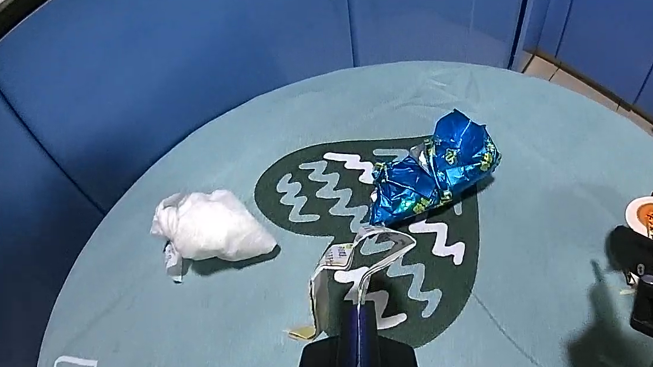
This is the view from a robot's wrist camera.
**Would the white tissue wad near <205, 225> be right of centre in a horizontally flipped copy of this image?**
yes

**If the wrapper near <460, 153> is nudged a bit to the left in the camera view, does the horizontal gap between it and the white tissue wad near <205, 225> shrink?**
yes

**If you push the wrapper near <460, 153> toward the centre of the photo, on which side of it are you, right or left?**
right

